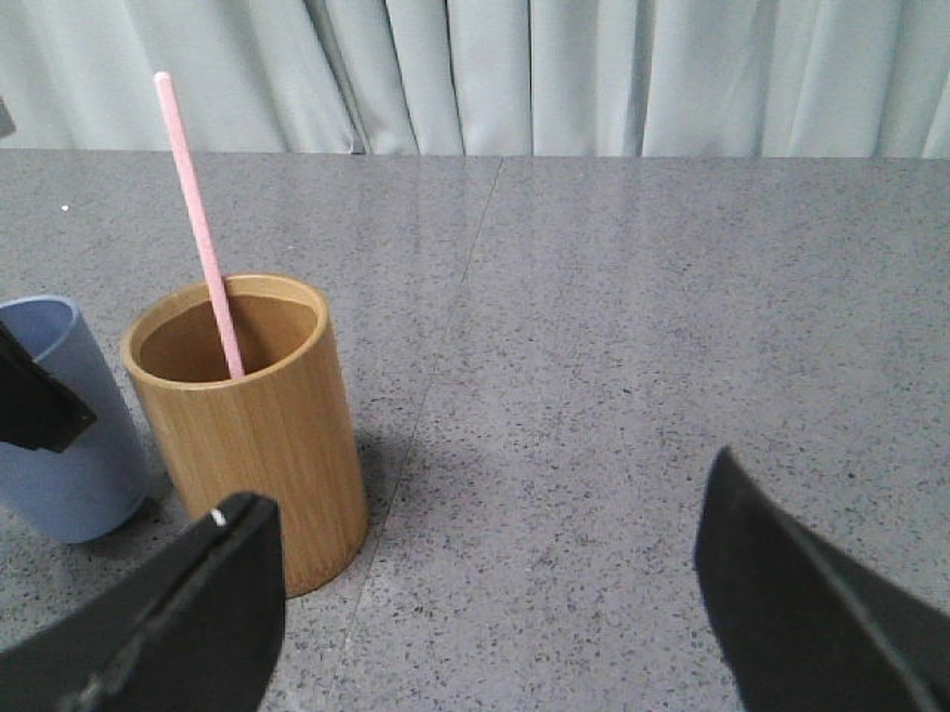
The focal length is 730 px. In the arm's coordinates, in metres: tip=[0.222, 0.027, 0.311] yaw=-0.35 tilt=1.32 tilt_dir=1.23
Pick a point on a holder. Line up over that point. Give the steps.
Holder: pixel (260, 430)
Spot straight below the gripper: below the picture
Offset right in the picture ≈ -0.093 m
Offset up in the picture ≈ 0.135 m
Picture right, in the arm's axes = (cos(yaw), sin(yaw)) = (cos(-0.35), sin(-0.35)) = (0.939, -0.343)
Picture up, in the arm's axes = (-sin(yaw), cos(yaw)) = (0.343, 0.939)
Move = offset right × picture right + offset up × picture up = -0.093 × (0.939, -0.343) + 0.135 × (0.343, 0.939) = (-0.041, 0.159) m
Target = tip + move = (0.222, 0.027) + (-0.041, 0.159) = (0.181, 0.186) m
Distance to move = √((-0.041)² + 0.159²) = 0.164 m
Already lined up (within 0.02 m)? 0.164 ≥ 0.02, so no
